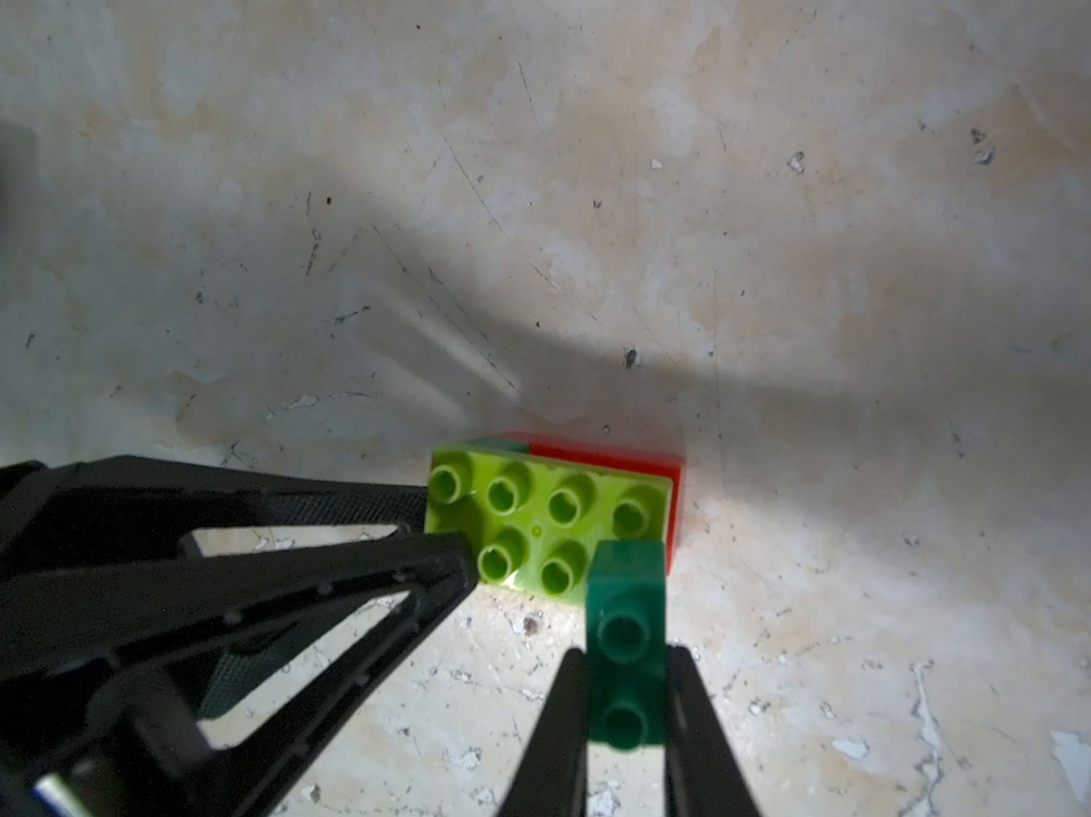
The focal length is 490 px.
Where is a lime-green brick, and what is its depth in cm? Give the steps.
Pixel: (531, 508)
Edge pixels: (531, 593), (556, 460)
Size in the image = sqrt((556 - 531)^2 + (593 - 460)^2) = 135 px
Physical size: about 3.3 cm
Depth = focal length * physical size / size in the image = 490 * 3.3 / 135 = 12.0 cm
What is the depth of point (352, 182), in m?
0.185
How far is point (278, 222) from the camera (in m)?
0.190
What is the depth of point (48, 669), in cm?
6.9
